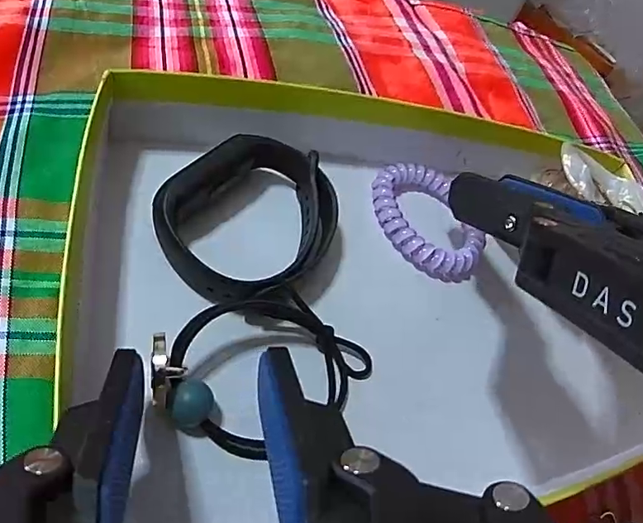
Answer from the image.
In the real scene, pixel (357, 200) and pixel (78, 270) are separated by 113 millimeters, point to point.
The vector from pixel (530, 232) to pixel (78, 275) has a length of 119 millimeters.
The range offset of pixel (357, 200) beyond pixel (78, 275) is 78 millimeters.
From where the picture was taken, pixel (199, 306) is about 153 millimeters away.
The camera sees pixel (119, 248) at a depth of 153 millimeters.
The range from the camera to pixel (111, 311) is 141 millimeters.
